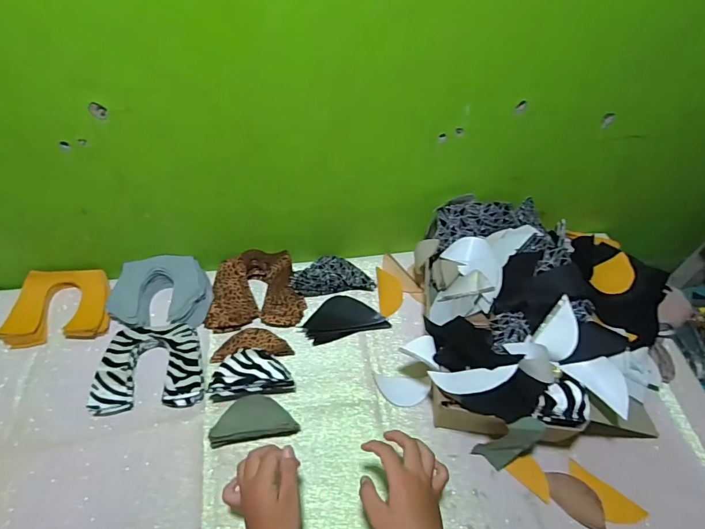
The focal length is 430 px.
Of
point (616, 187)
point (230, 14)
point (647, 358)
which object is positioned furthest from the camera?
point (616, 187)

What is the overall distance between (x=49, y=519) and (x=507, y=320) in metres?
0.676

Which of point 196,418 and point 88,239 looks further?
point 88,239

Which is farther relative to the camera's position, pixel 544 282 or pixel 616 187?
pixel 616 187

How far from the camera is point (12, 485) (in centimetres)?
59.5

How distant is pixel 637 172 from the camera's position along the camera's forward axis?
0.750 metres

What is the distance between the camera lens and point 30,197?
0.628m

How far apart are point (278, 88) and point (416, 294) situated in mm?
418

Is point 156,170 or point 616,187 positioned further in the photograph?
point 616,187

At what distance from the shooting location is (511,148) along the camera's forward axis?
2.209ft

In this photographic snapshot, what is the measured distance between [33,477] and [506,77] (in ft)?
2.757

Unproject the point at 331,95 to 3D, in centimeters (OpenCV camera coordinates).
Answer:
(-2.8, -22.5, 57.9)

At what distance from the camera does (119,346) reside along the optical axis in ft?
2.260

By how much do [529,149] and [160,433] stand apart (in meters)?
0.709

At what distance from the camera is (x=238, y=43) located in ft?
1.644

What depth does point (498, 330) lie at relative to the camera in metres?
0.627

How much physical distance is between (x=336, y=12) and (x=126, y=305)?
1.855ft

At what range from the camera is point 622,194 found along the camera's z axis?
2.572 ft

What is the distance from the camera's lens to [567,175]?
0.744m

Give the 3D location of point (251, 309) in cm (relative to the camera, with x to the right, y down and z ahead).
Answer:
(-17.4, 7.8, 74.8)

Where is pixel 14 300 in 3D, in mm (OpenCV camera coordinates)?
(-581, 62, 747)

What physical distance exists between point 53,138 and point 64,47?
128mm

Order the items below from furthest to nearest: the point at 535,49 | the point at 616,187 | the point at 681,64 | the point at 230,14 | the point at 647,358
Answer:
the point at 616,187
the point at 647,358
the point at 681,64
the point at 535,49
the point at 230,14
